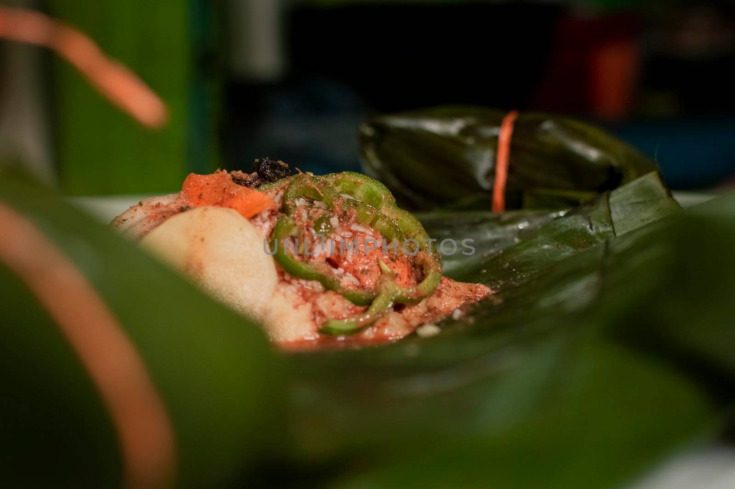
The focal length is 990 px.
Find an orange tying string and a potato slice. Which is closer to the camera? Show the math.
Orange tying string: at (503, 161), depth ~ 50.0 cm
Potato slice: at (218, 257), depth ~ 31.0 cm
Depths: 31.0 < 50.0
Closer to the camera: potato slice
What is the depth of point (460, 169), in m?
0.504
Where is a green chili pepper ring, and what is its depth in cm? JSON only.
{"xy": [371, 215], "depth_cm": 34.0}
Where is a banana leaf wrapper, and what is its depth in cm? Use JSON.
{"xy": [470, 156], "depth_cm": 50.3}
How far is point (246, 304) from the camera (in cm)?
31.5
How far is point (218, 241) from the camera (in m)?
0.310
